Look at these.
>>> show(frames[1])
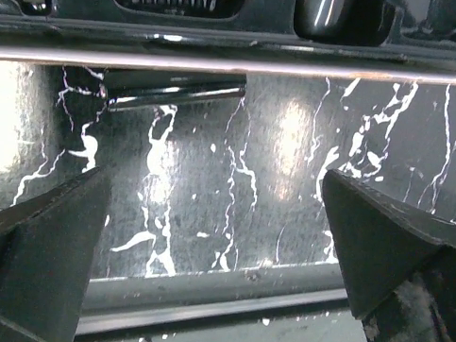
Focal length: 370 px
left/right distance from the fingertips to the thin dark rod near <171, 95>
Close to 2.1 cm to the left.

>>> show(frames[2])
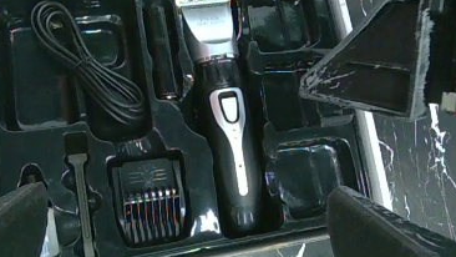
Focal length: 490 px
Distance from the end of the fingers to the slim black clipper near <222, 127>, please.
19.5 cm away.

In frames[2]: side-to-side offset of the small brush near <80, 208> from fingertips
My estimate is 7.1 cm to the left.

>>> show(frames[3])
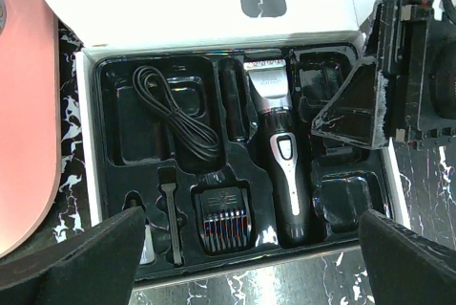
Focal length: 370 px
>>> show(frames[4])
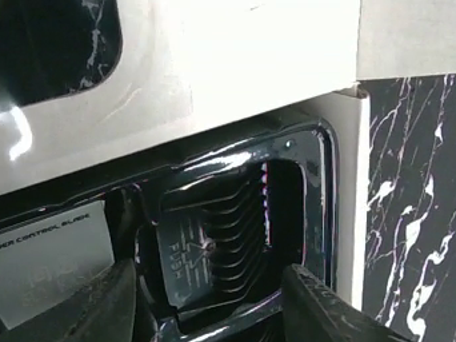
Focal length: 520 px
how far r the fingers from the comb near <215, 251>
About 1.6 cm from the comb near <215, 251>.

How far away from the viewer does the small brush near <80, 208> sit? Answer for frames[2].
Close to 31.2 cm.

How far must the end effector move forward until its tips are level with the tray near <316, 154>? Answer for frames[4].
Roughly 3.6 cm ahead of the tips.

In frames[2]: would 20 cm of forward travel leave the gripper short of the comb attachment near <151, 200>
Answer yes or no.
No

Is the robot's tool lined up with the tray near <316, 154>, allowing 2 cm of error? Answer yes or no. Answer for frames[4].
No

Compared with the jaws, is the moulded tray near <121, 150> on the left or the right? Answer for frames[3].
Left, judging by the image.

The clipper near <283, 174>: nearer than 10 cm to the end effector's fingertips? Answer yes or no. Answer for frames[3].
No

